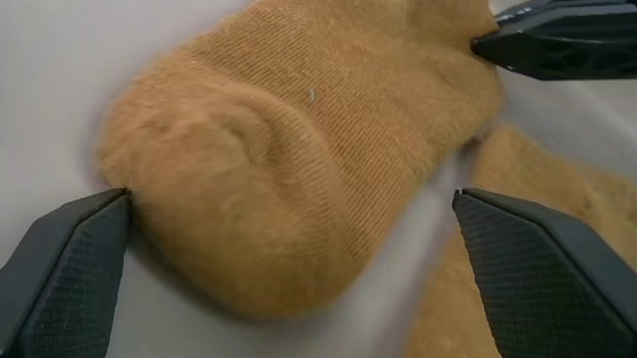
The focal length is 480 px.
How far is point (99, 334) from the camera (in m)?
0.079
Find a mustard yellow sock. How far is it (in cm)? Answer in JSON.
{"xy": [272, 146], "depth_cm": 10.5}
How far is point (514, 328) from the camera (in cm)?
8.0
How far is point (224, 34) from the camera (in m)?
0.133
